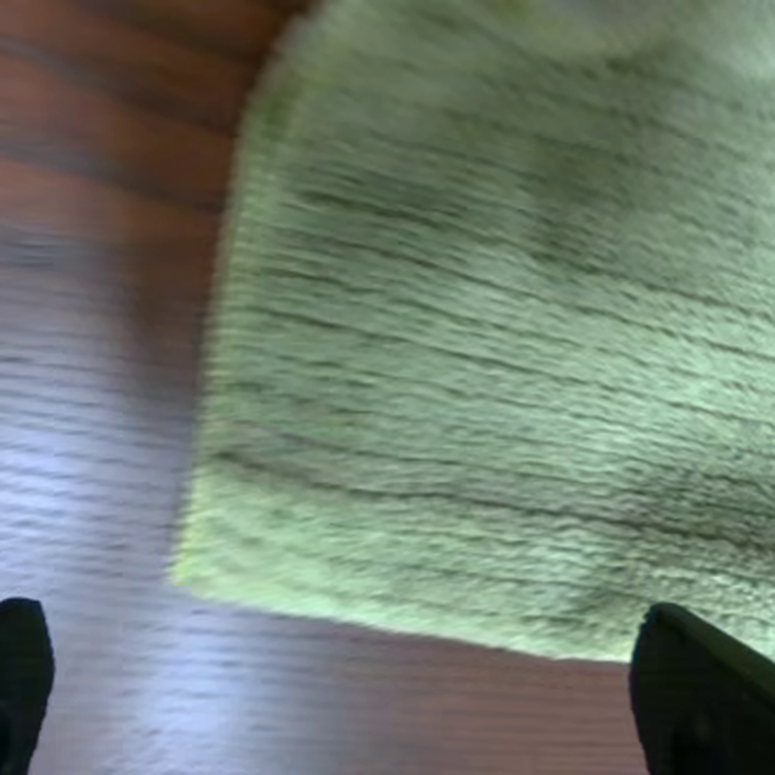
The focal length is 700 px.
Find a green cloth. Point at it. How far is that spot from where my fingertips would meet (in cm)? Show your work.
Where the fingertips would meet: pixel (327, 635), depth ≈ 9.5 cm
Green cloth: pixel (614, 375), depth ≈ 15.6 cm
Forward = object depth − fingertip depth = 15.6 − 9.5 = 6.1 cm
Right of the fingertips ≈ 6.3 cm
Down from the fingertips ≈ -3.7 cm
Total distance = √(forward² + right² + down²) = √(6.1² + 6.3² + (-3.7)²) = 9.5 cm
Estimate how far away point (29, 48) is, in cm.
12.2
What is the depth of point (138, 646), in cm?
16.0
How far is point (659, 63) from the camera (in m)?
0.138
